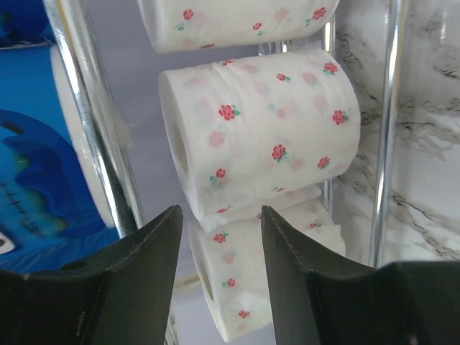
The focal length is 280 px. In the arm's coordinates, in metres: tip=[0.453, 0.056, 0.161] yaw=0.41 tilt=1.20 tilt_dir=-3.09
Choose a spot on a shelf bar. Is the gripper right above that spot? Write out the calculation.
Shelf bar: at (398, 16)
Going straight down, the gripper lands at: (410, 161)
Error right in the image ≈ -0.028 m
Error up in the image ≈ 0.088 m
Image right, in the arm's axes = (cos(yaw), sin(yaw)) = (cos(0.41), sin(0.41)) = (0.917, 0.399)
Image up, in the arm's axes = (-sin(yaw), cos(yaw)) = (-0.399, 0.917)
Move = error right · image right + error up · image up = -0.028 · (0.917, 0.399) + 0.088 · (-0.399, 0.917) = (-0.061, 0.070) m
Target = tip + move = (0.453, 0.056) + (-0.061, 0.070) = (0.392, 0.126) m
Distance to move = √((-0.061)² + 0.070²) = 0.093 m
Lined up (within 0.02 m)? 0.093 ≥ 0.02, so no
